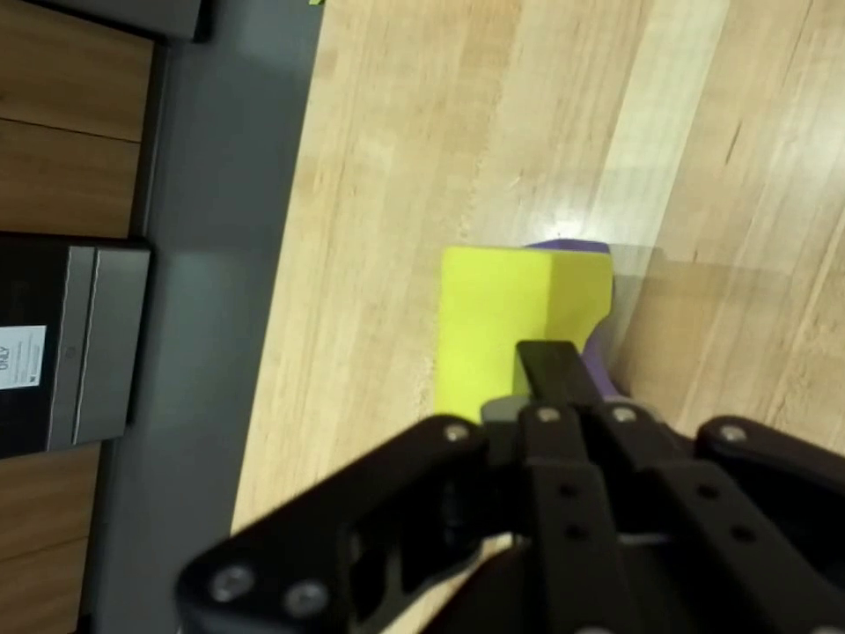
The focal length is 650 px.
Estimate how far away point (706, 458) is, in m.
0.115
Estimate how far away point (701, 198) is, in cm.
21.9
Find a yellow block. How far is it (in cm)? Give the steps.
Position in the image: (490, 322)
Endpoints: (437, 330), (586, 340)
Span in pixels = √((586 − 437)² + (340 − 330)²) = 149 px
True span ≈ 4.2 cm
Depth = focal length × true span / span in pixels = 650 × 4.2 / 149 = 18.3 cm
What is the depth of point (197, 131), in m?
2.325
